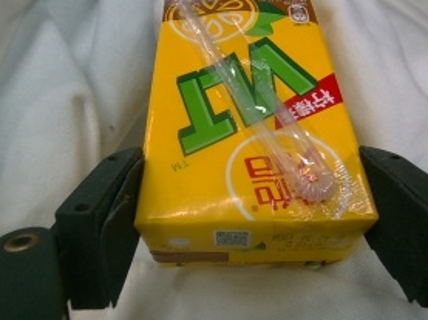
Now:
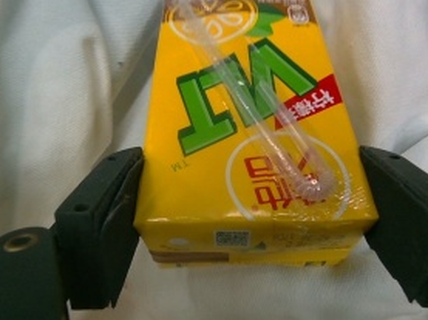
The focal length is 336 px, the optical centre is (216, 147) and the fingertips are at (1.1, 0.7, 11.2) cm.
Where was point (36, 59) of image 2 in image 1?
[23, 116]
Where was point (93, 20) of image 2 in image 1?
[85, 82]
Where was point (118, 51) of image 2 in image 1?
[109, 112]
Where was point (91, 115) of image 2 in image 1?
[77, 174]
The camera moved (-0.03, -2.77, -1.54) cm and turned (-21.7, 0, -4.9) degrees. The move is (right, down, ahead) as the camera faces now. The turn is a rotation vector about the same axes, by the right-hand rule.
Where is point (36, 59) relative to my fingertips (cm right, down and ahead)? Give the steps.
Same point in image 1: (23, 116)
Lens distortion: small
With the camera's turn undone = (23, 116) rotated by (21.7, 0, 4.9) degrees = (8, -44)
Disparity in y = -44 - 59 = -103 px
Pixels from centre = -44 - 147 = -191 px
Depth = (focal length · move down - pixels from centre · move ahead) / disparity = (336 · (-2.77) - (-191) · (-1.54)) / (-103) = (-930.72 - 294.14) / (-103) = -1224.86 / (-103) = 11.9 cm
Right of the camera = (x - centre x) · depth / focal length = (36 - 216) · 11.9 / 336 = -6.4 cm
Down from the camera = (y - centre y) · depth / focal length = (59 - 147) · 11.9 / 336 = -3.1 cm
Offset = (right, down, depth) - fingertips = (-6.4, -3.1, 11.9) - (1.1, 0.7, 11.2) = (-7.5, -3.8, 0.7) cm
If I closed now, would that point be between the fingertips? no
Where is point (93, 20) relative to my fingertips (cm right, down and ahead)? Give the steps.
Same point in image 1: (85, 82)
Lens distortion: small
With the camera's turn undone = (85, 82) rotated by (21.7, 0, 4.9) degrees = (75, -82)
Disparity in y = -82 - 20 = -102 px
Pixels from centre = -82 - 147 = -229 px
Depth = (focal length · move down - pixels from centre · move ahead) / disparity = (336 · (-2.77) - (-229) · (-1.54)) / (-102) = (-930.72 - 352.66) / (-102) = -1283.38 / (-102) = 12.6 cm
Right of the camera = (x - centre x) · depth / focal length = (93 - 216) · 12.6 / 336 = -4.6 cm
Down from the camera = (y - centre y) · depth / focal length = (20 - 147) · 12.6 / 336 = -4.8 cm
Offset = (right, down, depth) - fingertips = (-4.6, -4.8, 12.6) - (1.1, 0.7, 11.2) = (-5.7, -5.5, 1.4) cm
If I closed now, would that point be between the fingertips? no
